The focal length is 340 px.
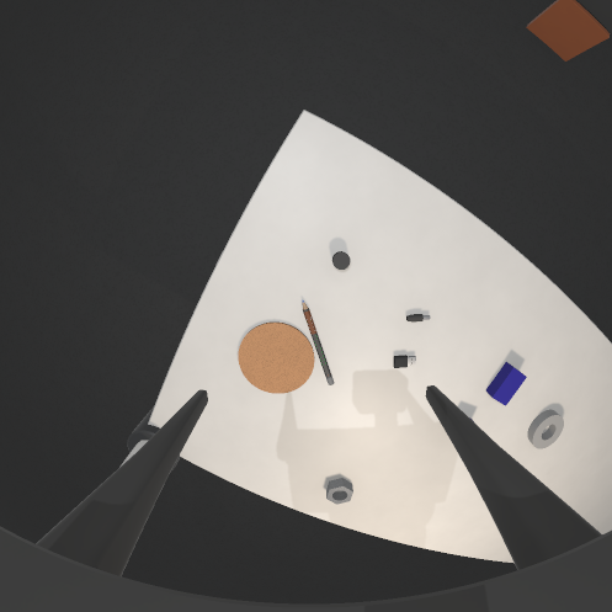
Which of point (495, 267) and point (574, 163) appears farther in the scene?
point (574, 163)

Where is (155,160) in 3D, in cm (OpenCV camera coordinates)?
(-57.9, -56.0, 112.0)

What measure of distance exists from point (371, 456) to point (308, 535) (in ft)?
4.849

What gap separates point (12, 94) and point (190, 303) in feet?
5.142

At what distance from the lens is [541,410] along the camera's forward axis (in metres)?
0.447

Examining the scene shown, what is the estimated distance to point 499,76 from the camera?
38.73 inches

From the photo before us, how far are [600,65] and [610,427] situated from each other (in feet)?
5.729

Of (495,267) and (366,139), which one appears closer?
(495,267)

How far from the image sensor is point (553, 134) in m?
1.024

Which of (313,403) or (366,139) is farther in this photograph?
(366,139)

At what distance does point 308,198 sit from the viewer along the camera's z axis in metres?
0.387

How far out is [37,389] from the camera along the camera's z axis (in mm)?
1395

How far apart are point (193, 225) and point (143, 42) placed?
0.880 m

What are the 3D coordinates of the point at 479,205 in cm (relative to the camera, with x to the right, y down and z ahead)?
(66.0, -38.6, 112.1)

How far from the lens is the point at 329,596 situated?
171.8cm

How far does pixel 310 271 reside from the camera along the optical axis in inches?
16.06

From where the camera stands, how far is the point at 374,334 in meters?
0.424
